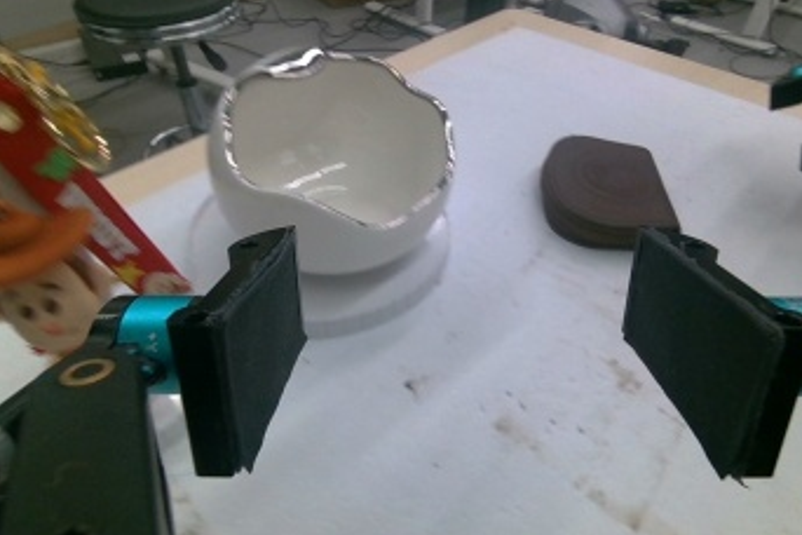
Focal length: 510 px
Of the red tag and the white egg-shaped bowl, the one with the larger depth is the white egg-shaped bowl.
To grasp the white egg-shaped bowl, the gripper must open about 12.0 cm.
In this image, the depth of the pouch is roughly 35.0 cm.
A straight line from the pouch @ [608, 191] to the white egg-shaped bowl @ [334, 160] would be 18.7 cm long.
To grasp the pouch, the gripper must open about 8.4 cm.
